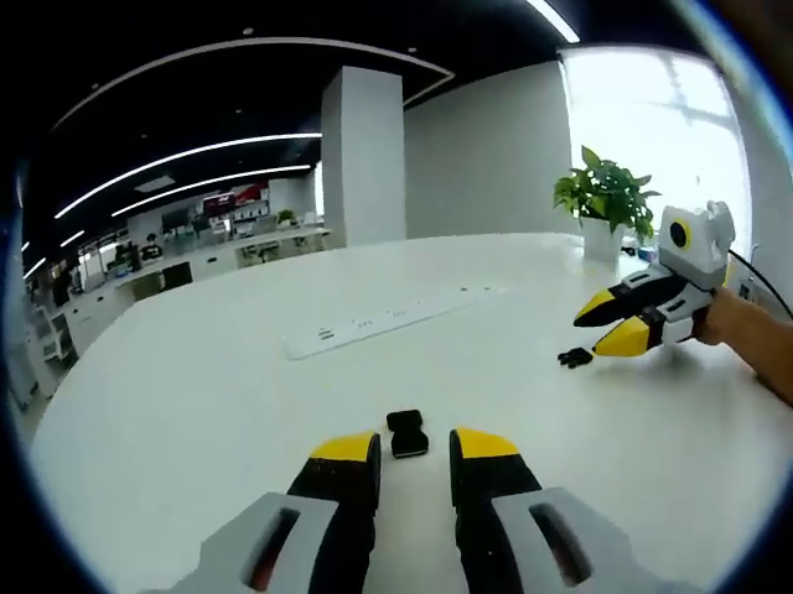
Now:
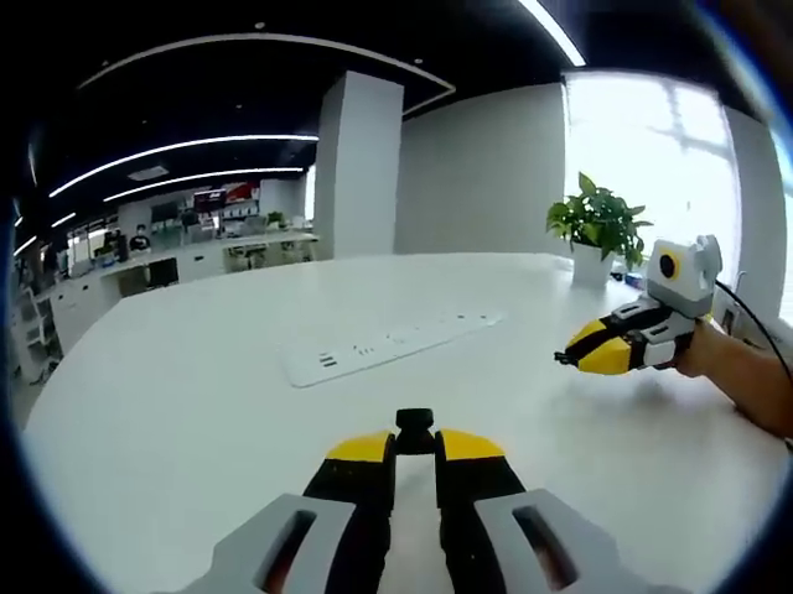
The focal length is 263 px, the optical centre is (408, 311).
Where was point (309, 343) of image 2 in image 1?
[310, 321]
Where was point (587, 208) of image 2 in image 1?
[594, 182]
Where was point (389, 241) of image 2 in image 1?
[402, 231]
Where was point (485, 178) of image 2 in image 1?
[491, 162]
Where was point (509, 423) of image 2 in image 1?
[511, 388]
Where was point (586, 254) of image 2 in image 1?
[595, 228]
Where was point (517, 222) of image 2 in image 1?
[527, 203]
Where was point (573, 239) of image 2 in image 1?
[581, 214]
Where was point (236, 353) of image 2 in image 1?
[240, 336]
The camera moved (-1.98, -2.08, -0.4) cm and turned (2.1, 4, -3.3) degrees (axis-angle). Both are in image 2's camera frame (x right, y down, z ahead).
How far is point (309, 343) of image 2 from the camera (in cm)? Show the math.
In image 1: (310, 321)
Lens distortion: small
Without the rotation = (310, 321) rotated by (-2.1, -4, 3.3) degrees = (288, 325)
Parallax in x = 288 − 309 = -21 px
Pixels from centre = 288 − 408 = -120 px
Depth = (focal length × move right − pixels from centre × move ahead) ÷ parallax = (263 × (-1.98) − (-120) × (-0.4)) ÷ (-21) = (-520.74 − 48) ÷ (-21) = -568.74 ÷ (-21) = 27.1 cm
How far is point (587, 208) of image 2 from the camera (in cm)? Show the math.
In image 1: (594, 182)
Lens distortion: too large to triangulate
Depth by eye ≈ 65.0 cm
